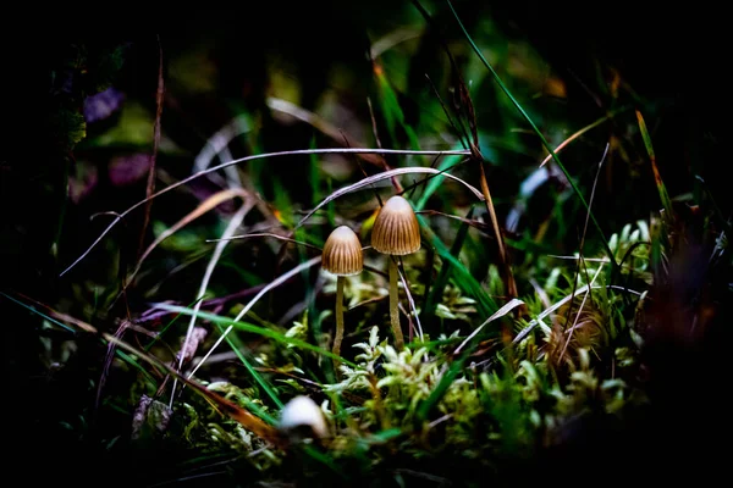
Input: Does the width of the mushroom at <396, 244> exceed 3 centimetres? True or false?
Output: false
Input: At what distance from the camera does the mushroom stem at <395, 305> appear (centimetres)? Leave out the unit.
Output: 18.2
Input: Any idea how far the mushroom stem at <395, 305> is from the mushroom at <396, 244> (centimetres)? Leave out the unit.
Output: 2.1
